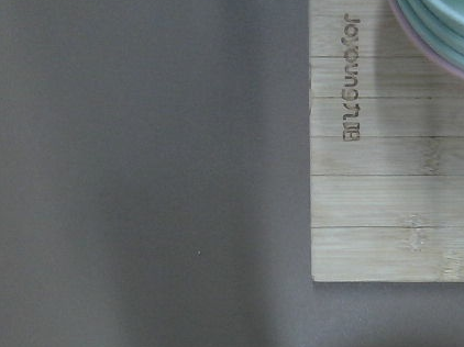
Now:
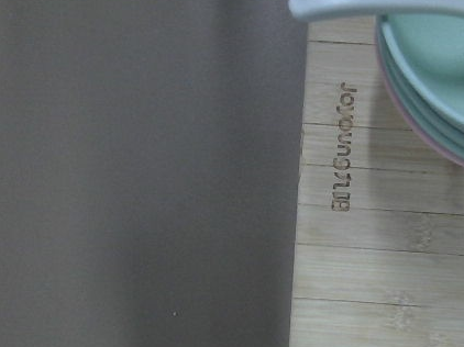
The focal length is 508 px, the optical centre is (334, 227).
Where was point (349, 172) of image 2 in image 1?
[357, 103]
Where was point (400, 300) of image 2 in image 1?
[414, 222]
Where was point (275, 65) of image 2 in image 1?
[277, 2]
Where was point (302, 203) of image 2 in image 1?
[315, 136]
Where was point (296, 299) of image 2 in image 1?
[314, 228]
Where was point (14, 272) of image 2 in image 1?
[41, 223]
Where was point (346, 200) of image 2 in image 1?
[357, 130]
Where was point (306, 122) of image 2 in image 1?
[313, 55]
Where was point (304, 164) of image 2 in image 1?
[313, 97]
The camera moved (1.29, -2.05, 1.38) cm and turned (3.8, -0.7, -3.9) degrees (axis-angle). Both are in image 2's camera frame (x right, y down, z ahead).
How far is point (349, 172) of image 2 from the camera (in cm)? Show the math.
In image 1: (357, 103)
Lens distortion: small
Corrected for the turn = (357, 103) rotated by (-3.8, 0.7, 3.9) degrees = (370, 140)
Shift in y = 140 - 172 = -32 px
Pixels from centre = 140 - 227 = -87 px
Depth = (focal length · move down - pixels from centre · move ahead) / shift = (508 · (-2.05) - (-87) · 1.38) / (-32) = (-1041.4 - (-120.06)) / (-32) = -921.34 / (-32) = 28.8 cm
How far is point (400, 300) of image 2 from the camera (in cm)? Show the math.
In image 1: (414, 222)
Lens distortion: small
Corrected for the turn = (414, 222) rotated by (-3.8, 0.7, 3.9) degrees = (420, 261)
Shift in y = 261 - 300 = -39 px
Pixels from centre = 261 - 227 = 34 px
Depth = (focal length · move down - pixels from centre · move ahead) / shift = (508 · (-2.05) - 34 · 1.38) / (-39) = (-1041.4 - 46.92) / (-39) = -1088.32 / (-39) = 27.9 cm
